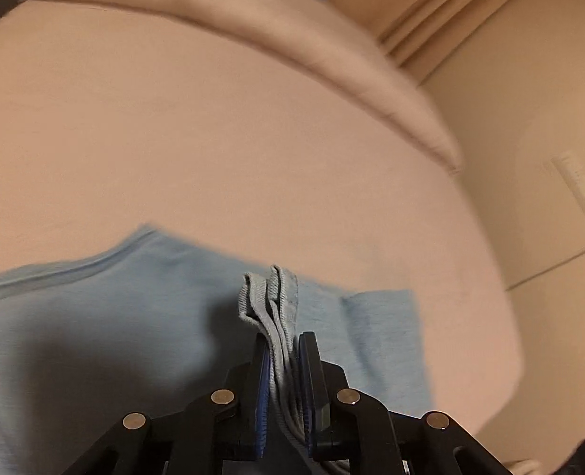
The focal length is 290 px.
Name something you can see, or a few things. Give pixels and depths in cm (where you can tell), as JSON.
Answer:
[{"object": "pink bed", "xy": [195, 131], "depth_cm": 24.3}, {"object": "white power strip", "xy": [583, 197]}]

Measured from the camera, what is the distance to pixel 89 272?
0.398 ft

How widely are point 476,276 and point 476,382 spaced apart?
0.809 feet

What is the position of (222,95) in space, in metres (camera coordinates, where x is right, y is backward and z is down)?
(-0.080, -0.300, -0.165)

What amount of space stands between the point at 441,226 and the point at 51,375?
56.7cm

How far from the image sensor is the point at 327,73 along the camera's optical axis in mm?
534

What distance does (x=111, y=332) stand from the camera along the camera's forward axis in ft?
0.385

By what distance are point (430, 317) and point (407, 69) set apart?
146.3 centimetres

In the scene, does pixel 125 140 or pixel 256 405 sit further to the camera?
pixel 125 140

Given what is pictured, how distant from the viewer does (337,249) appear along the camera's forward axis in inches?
10.51

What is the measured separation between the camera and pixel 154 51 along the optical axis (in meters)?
0.280

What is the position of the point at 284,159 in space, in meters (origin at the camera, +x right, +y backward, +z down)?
(-0.008, -0.297, -0.081)

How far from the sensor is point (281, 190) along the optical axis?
0.265m

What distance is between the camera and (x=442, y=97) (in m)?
1.228

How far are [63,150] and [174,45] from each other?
0.842 feet

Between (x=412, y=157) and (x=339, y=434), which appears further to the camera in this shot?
(x=412, y=157)

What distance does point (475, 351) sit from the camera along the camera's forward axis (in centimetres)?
34.6

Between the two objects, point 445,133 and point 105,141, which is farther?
point 445,133
